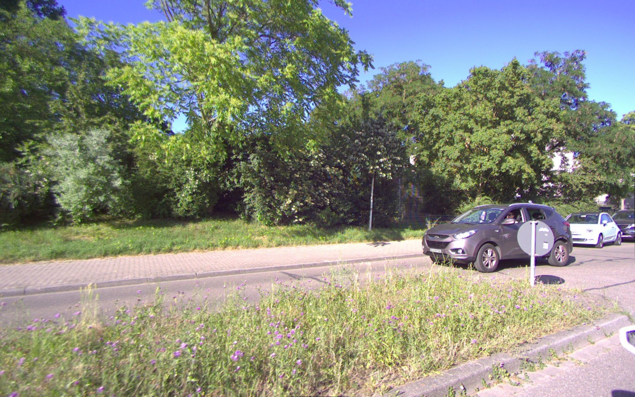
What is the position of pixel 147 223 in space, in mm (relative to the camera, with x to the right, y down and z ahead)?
(-6605, 816, 12456)

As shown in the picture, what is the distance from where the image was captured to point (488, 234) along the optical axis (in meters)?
8.05

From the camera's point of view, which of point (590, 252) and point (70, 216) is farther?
point (70, 216)

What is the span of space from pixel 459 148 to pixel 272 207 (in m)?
10.6

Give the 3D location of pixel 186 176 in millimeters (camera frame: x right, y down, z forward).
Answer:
(-5228, -916, 12759)

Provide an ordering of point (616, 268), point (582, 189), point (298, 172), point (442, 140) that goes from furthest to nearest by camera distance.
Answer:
point (582, 189)
point (442, 140)
point (298, 172)
point (616, 268)

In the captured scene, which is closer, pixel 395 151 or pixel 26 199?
pixel 26 199

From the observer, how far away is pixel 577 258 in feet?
32.5

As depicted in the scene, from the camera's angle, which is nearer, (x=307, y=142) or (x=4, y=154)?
(x=307, y=142)

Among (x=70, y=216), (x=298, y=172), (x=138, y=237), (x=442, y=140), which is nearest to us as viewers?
(x=138, y=237)

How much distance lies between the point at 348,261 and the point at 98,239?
7.95 meters

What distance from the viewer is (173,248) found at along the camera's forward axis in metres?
10.2

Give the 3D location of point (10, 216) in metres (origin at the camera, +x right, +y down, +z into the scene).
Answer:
(-10.26, 0.49, 10.79)

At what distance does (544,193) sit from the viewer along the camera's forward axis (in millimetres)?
24994

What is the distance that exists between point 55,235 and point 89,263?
138 inches

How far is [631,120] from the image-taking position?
48440 mm

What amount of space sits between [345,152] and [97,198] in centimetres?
1064

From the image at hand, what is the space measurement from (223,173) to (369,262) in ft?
25.0

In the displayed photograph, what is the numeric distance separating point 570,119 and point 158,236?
25645mm

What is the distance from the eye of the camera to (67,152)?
1096cm

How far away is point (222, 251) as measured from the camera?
33.8 feet

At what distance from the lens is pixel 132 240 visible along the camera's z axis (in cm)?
1039

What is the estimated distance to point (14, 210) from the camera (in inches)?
427
